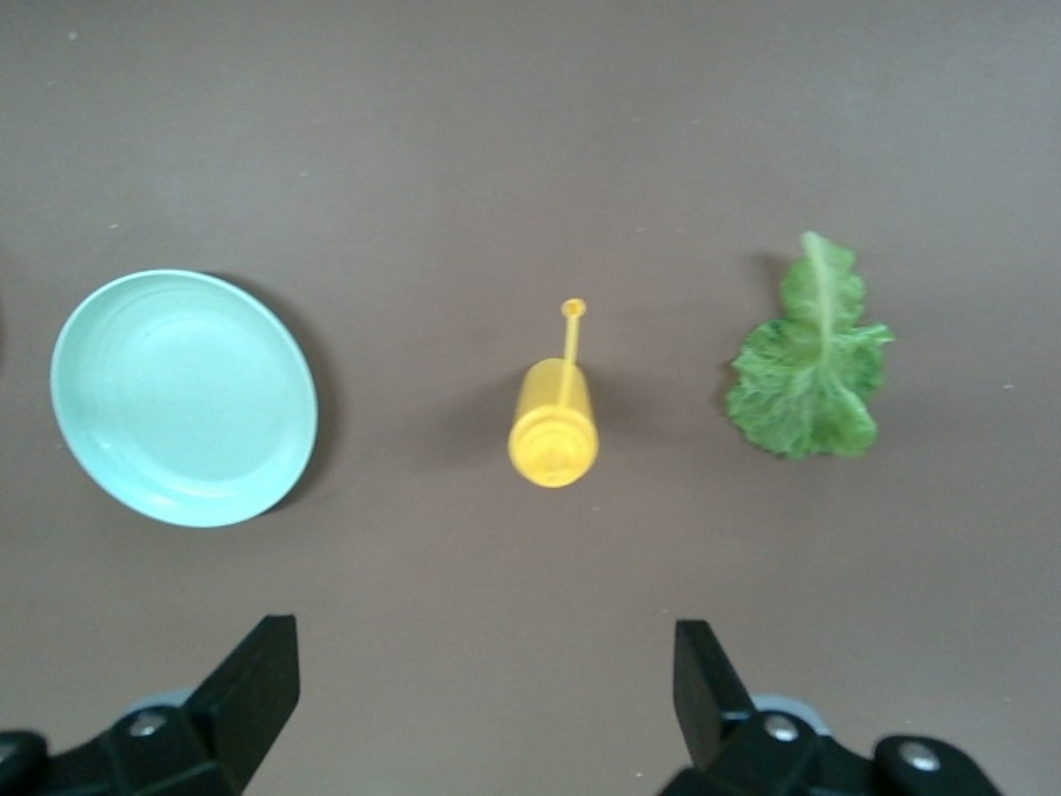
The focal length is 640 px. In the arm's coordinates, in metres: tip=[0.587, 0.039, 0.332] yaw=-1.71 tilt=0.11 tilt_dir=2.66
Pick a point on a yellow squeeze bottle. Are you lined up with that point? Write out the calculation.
Yellow squeeze bottle: at (554, 431)
Going straight down, the gripper lands at: (524, 433)
Error right in the image ≈ 0.017 m
Error up in the image ≈ 0.003 m
Image right, in the arm's axes = (cos(yaw), sin(yaw)) = (cos(-1.71), sin(-1.71)) = (-0.139, -0.990)
Image up, in the arm's axes = (-sin(yaw), cos(yaw)) = (0.990, -0.139)
Move = error right × image right + error up × image up = 0.017 × (-0.139, -0.990) + 0.003 × (0.990, -0.139) = (0.001, -0.017) m
Goal = tip + move = (0.587, 0.039) + (0.001, -0.017) = (0.588, 0.022) m
Distance to move = √(0.001² + (-0.017)²) = 0.017 m
Lined up (within 0.02 m)? 0.017 < 0.02, so yes
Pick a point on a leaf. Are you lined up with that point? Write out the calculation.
Leaf: at (808, 365)
Going straight down, the gripper lands at: (524, 433)
Error right in the image ≈ 0.199 m
Error up in the image ≈ 0.017 m
Image right, in the arm's axes = (cos(yaw), sin(yaw)) = (cos(-1.71), sin(-1.71)) = (-0.139, -0.990)
Image up, in the arm's axes = (-sin(yaw), cos(yaw)) = (0.990, -0.139)
Move = error right × image right + error up × image up = 0.199 × (-0.139, -0.990) + 0.017 × (0.990, -0.139) = (-0.011, -0.199) m
Goal = tip + move = (0.587, 0.039) + (-0.011, -0.199) = (0.576, -0.160) m
Distance to move = √((-0.011)² + (-0.199)²) = 0.199 m
Lined up (within 0.02 m)? 0.199 ≥ 0.02, so no
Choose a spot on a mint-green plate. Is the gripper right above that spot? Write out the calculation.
Mint-green plate: at (186, 397)
Going straight down, the gripper lands at: (524, 433)
Error right in the image ≈ -0.268 m
Error up in the image ≈ -0.009 m (measured in the arm's xy plane; from this camera angle, the point appears above the landing spot)
Image right, in the arm's axes = (cos(yaw), sin(yaw)) = (cos(-1.71), sin(-1.71)) = (-0.139, -0.990)
Image up, in the arm's axes = (-sin(yaw), cos(yaw)) = (0.990, -0.139)
Move = error right × image right + error up × image up = -0.268 × (-0.139, -0.990) + (-0.009) × (0.990, -0.139) = (0.028, 0.267) m
Goal = tip + move = (0.587, 0.039) + (0.028, 0.267) = (0.615, 0.306) m
Distance to move = √(0.028² + 0.267²) = 0.268 m
Lined up (within 0.02 m)? 0.268 ≥ 0.02, so no
